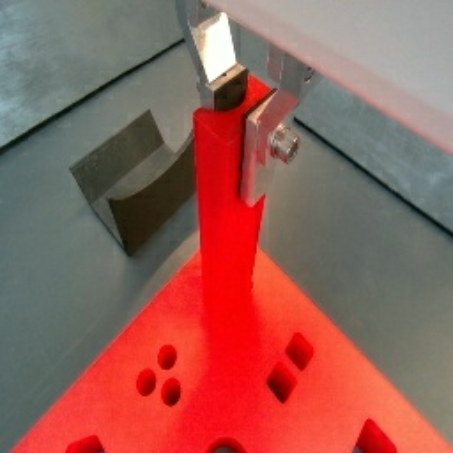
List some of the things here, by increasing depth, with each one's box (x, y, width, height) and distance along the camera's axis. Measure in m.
red board with holes: [14, 78, 437, 375]; 0.220 m
dark gray curved bracket: [71, 111, 124, 144]; 0.356 m

